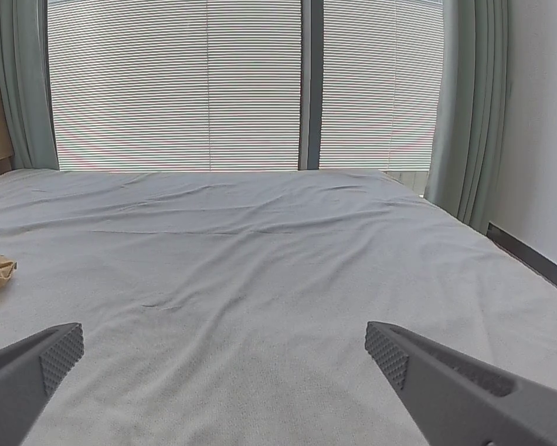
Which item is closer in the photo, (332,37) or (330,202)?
(330,202)

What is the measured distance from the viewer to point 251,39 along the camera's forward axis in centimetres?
135.9

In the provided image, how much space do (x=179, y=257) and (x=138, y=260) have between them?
99mm

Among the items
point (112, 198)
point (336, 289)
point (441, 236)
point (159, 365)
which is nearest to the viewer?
point (159, 365)

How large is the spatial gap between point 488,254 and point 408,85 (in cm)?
107.7

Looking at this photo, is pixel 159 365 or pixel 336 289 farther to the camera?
pixel 336 289

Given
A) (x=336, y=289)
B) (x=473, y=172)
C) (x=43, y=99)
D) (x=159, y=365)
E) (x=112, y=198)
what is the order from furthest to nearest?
(x=473, y=172), (x=43, y=99), (x=112, y=198), (x=336, y=289), (x=159, y=365)

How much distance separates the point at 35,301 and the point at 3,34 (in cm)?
143.2

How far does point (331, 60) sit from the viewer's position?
53.78 inches

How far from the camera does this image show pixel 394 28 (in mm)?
1346

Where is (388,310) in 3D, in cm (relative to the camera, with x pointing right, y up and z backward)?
(20.7, -16.5, -56.3)

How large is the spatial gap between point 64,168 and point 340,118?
1.53 metres

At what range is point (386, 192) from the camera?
122.8 centimetres

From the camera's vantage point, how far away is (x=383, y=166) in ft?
5.31

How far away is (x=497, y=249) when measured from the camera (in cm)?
78.9

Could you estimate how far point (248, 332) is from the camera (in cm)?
49.8

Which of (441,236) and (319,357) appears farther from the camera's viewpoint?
(441,236)

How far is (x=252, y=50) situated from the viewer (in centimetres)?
138.4

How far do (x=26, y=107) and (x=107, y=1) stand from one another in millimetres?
700

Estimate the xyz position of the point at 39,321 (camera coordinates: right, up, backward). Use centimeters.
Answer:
(-42.5, -19.9, -44.5)

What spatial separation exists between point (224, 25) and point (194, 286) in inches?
52.05

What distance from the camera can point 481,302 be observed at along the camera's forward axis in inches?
22.67

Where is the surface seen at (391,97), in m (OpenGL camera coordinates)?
(0.614, 0.631, -1.486)
